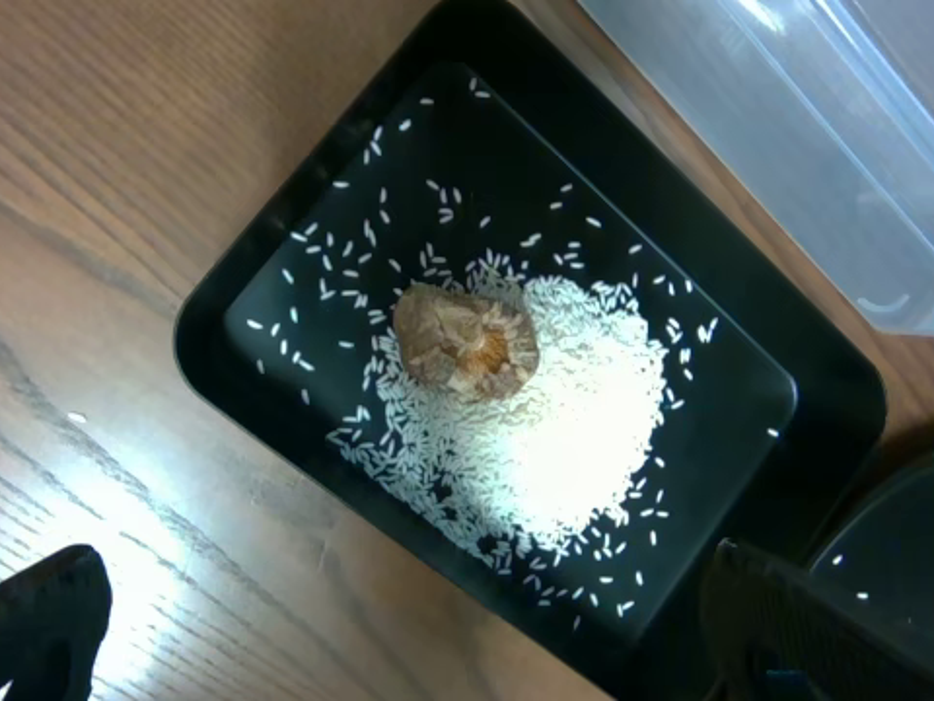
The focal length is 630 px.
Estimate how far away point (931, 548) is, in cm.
33.9
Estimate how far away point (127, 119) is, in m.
0.25
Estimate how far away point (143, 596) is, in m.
0.26
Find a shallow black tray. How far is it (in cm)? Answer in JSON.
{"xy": [522, 139], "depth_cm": 28.1}
